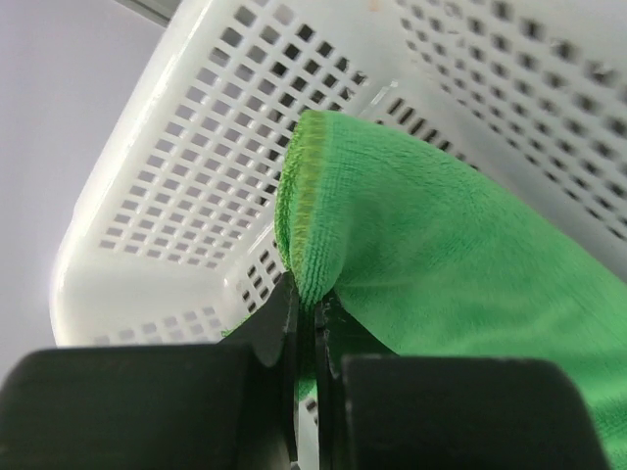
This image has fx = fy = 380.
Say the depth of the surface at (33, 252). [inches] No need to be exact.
8 inches or so.
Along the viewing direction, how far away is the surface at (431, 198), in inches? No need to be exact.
Close to 6 inches.
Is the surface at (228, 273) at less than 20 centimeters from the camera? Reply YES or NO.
NO.
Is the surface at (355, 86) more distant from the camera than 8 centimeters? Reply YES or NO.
YES.
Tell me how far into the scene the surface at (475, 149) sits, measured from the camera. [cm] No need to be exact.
19 centimeters from the camera.
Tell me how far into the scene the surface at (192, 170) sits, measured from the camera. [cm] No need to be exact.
Maybe 22 centimeters.
